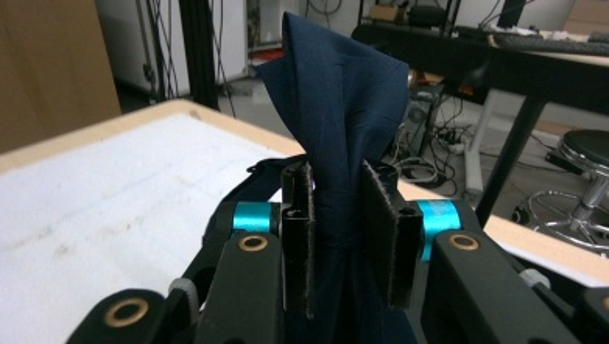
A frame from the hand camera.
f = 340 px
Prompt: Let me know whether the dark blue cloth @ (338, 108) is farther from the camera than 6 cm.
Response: yes

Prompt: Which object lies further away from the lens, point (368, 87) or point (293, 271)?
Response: point (368, 87)

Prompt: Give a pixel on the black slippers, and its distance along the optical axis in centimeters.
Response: not in this picture

